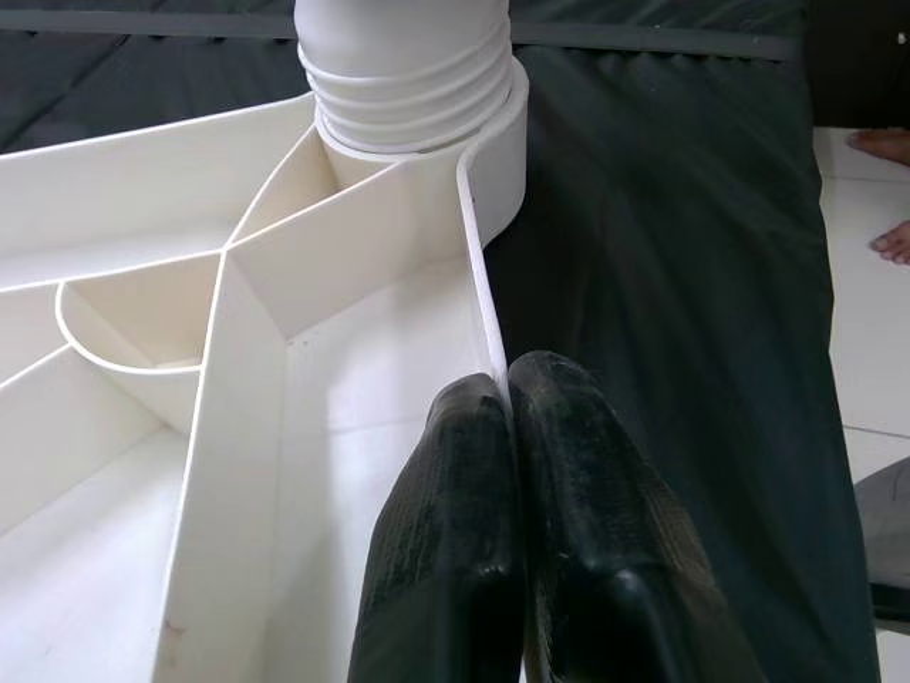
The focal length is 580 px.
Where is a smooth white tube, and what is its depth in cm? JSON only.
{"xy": [408, 74], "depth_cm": 14.8}
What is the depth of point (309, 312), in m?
0.177
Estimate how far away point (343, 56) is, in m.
0.150
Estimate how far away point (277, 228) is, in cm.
16.5
